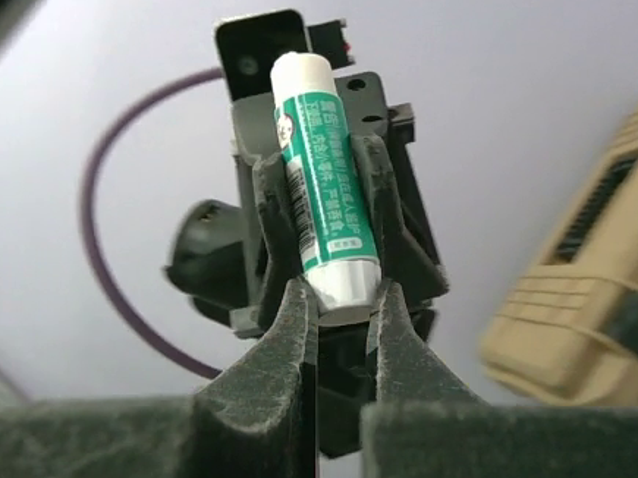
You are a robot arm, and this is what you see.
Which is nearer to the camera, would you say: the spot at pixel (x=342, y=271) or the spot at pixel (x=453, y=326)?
spot at pixel (x=342, y=271)
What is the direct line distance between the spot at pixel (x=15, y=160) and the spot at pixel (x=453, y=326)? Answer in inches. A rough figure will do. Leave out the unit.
25
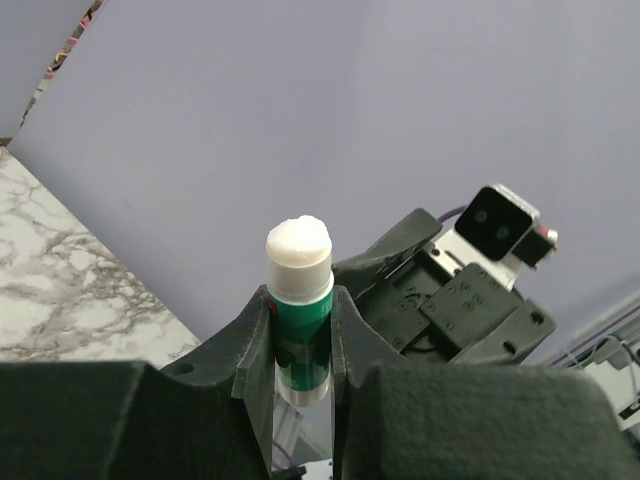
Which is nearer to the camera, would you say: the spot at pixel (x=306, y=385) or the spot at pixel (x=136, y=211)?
spot at pixel (x=306, y=385)
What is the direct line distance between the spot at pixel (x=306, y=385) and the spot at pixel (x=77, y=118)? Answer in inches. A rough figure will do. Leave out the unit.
33
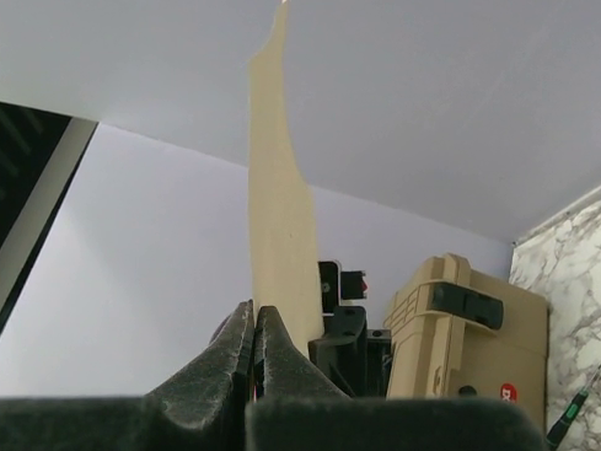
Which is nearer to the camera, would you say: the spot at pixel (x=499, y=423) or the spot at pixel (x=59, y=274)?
spot at pixel (x=499, y=423)
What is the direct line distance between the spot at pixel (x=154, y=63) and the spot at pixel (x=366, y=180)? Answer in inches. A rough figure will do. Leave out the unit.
18
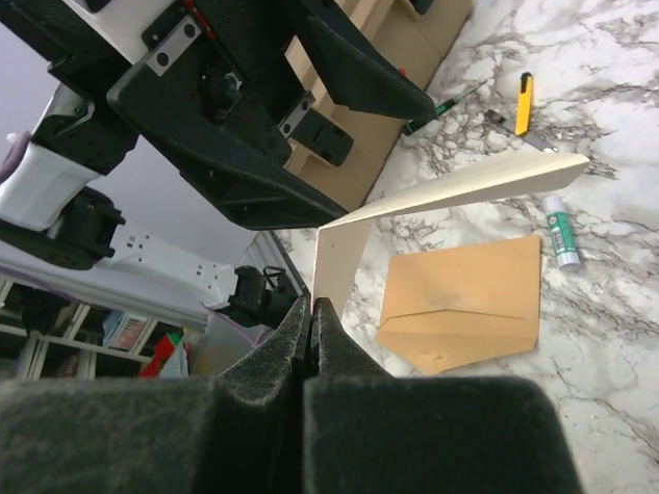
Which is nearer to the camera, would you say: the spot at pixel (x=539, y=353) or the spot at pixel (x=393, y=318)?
spot at pixel (x=539, y=353)
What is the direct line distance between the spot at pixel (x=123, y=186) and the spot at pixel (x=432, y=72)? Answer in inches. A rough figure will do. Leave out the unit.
25
